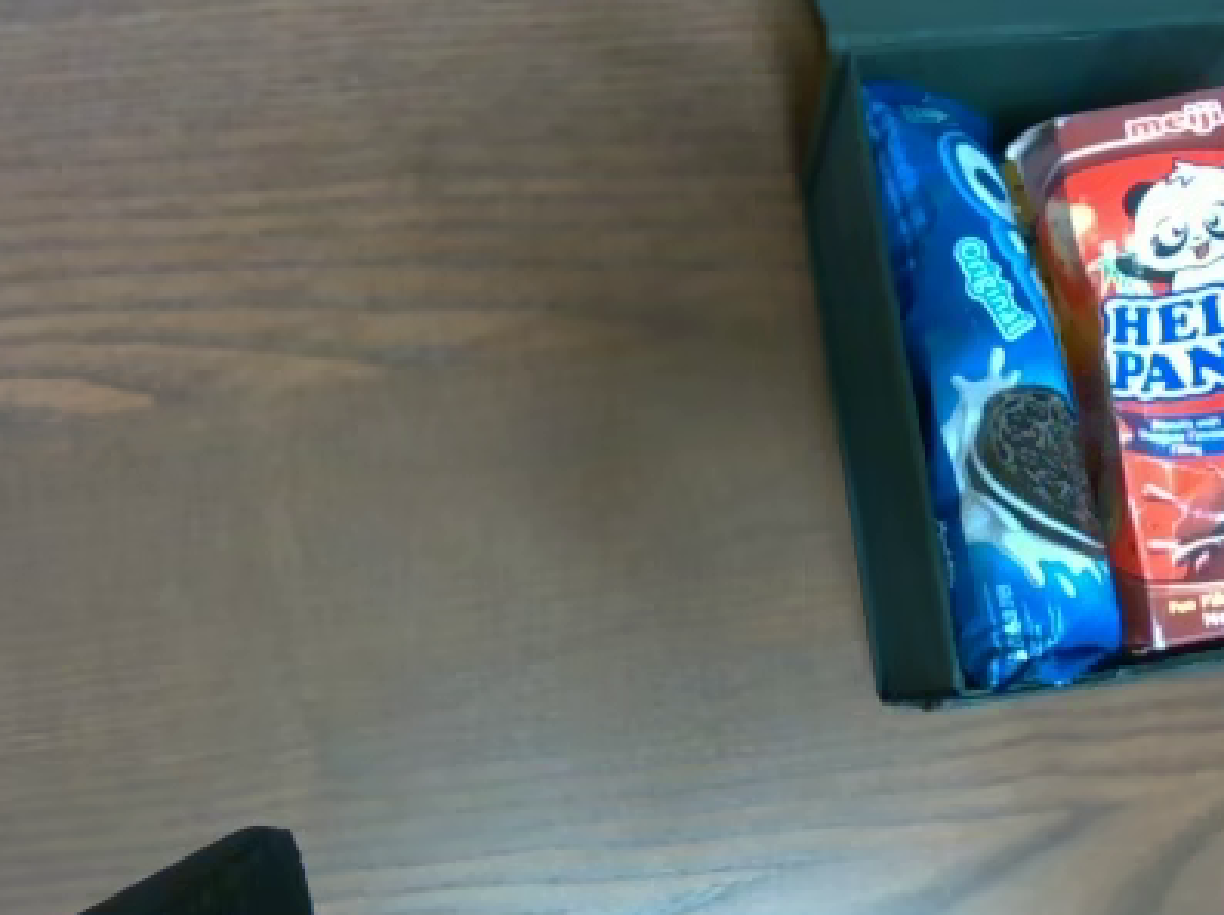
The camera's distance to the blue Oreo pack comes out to 9.4 inches.
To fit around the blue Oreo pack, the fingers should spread 1.5 inches.
